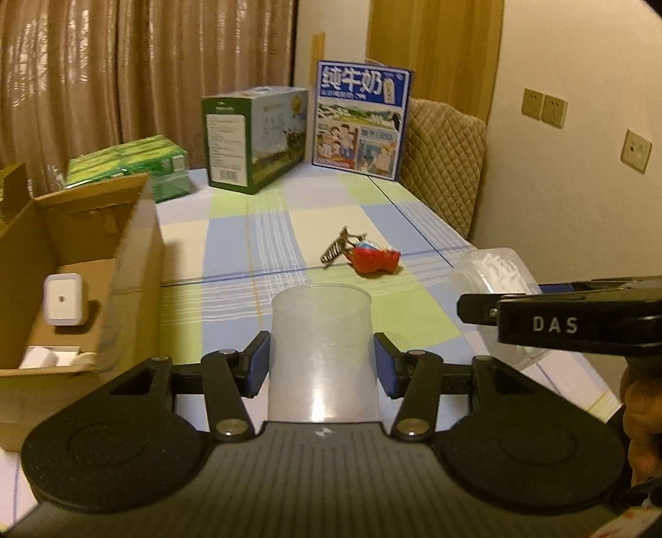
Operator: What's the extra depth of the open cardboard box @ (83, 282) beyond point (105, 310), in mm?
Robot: 137 mm
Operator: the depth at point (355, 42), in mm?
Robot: 719 mm
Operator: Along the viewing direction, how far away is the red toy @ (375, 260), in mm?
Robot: 413 mm
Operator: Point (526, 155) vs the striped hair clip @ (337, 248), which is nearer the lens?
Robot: the striped hair clip @ (337, 248)
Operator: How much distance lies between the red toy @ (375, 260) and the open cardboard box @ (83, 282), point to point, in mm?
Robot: 386 mm
